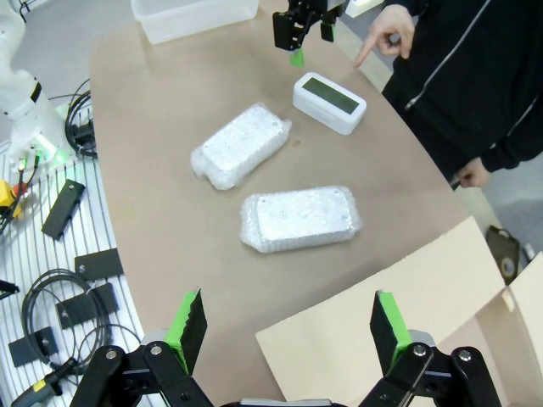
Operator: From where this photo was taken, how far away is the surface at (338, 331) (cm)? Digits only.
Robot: 31.7
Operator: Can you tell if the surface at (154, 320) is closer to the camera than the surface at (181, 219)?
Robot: yes
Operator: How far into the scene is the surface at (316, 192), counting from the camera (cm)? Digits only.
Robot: 45.4
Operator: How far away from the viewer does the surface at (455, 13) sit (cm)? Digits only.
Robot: 44.4
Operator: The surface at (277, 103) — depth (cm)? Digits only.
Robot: 59.1
